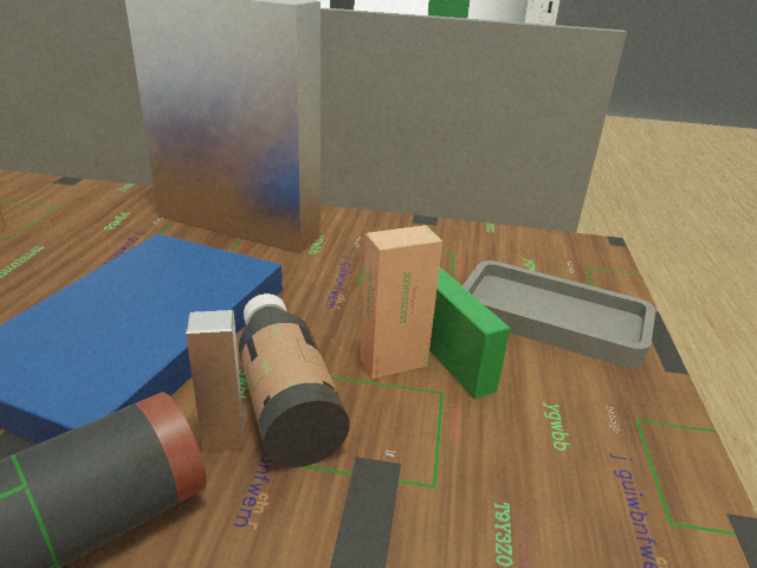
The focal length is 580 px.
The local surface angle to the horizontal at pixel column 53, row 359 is 0 deg.
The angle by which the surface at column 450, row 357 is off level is 90 deg.
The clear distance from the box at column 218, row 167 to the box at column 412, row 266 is 16.5 cm.
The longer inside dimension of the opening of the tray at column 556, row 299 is 13.3 cm.
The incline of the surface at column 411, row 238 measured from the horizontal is 2 deg.
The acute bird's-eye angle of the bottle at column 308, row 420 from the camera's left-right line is 70 deg.
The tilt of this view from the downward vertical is 59 deg.
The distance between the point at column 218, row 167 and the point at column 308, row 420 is 30.9 cm.
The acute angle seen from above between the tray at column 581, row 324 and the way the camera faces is 66 deg.
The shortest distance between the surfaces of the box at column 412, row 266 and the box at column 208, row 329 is 9.1 cm.
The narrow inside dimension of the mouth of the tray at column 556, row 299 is 6.2 cm.
